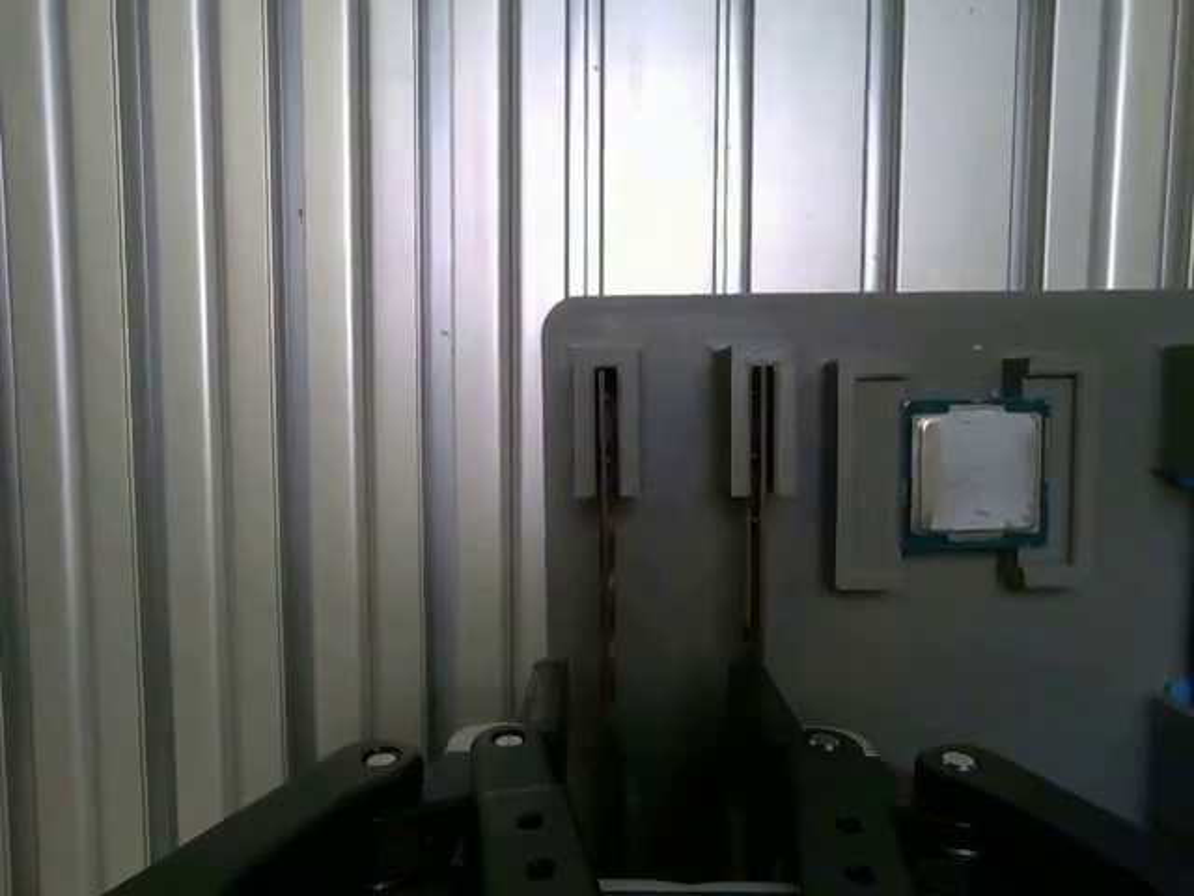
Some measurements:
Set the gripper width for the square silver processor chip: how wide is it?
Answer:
Roughly 1.3 in.
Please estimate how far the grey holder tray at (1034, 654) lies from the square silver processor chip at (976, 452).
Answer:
Roughly 2.4 in.
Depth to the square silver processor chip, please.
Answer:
Roughly 7.0 in.
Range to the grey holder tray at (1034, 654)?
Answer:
Roughly 7.6 in.
